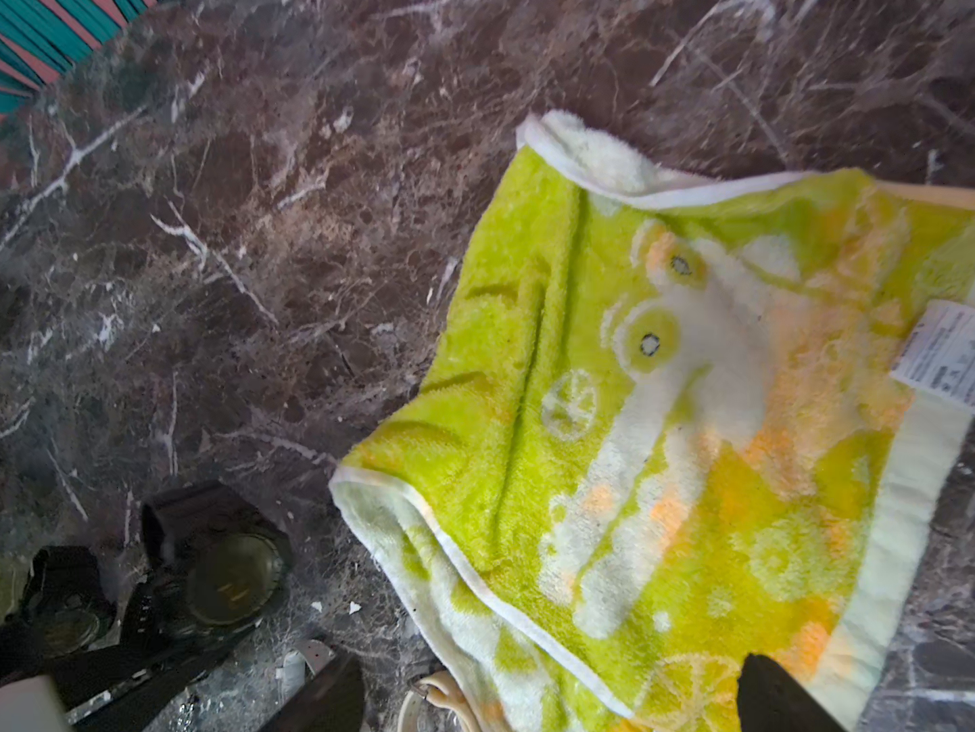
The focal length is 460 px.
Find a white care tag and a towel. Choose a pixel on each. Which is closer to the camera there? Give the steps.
White care tag: at (963, 356), depth ≈ 16.7 cm
Towel: at (605, 393), depth ≈ 20.7 cm
Comparison: 16.7 < 20.7
Closer: white care tag
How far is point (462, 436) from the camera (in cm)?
21.8
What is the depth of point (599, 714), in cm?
19.9
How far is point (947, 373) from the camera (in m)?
0.17
